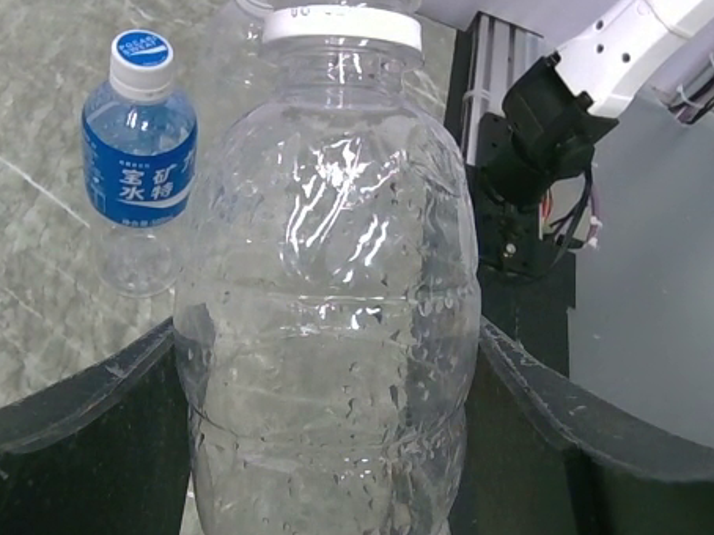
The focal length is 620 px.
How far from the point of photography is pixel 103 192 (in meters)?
0.356

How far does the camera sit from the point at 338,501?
0.107 m

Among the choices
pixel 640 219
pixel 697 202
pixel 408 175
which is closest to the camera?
pixel 408 175

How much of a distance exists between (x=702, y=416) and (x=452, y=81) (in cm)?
43.1

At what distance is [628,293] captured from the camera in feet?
1.989

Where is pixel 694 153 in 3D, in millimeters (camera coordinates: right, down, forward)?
(427, -144, 768)

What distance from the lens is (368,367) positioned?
0.101 m

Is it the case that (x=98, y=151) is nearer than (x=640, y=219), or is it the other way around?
(x=98, y=151)

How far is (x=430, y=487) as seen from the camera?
113 millimetres

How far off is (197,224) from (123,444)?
40 millimetres

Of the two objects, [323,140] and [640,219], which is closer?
[323,140]

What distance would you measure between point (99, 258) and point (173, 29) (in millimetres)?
280

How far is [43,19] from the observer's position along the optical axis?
1.842ft

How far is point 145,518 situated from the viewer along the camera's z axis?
4.12 inches

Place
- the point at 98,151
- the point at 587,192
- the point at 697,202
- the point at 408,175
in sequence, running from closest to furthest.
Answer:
the point at 408,175 < the point at 98,151 < the point at 587,192 < the point at 697,202

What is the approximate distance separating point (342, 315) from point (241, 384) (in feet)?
0.068

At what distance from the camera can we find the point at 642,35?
448 millimetres

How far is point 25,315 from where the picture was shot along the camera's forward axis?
42.4 cm

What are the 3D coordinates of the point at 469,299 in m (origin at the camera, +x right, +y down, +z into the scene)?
(0.021, 0.006, 0.113)

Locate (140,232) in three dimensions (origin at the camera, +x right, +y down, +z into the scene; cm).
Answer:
(-13.6, -2.2, 38.6)

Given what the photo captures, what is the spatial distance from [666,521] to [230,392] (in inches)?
2.77

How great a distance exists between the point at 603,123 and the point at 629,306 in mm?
195

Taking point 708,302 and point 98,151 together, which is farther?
point 708,302
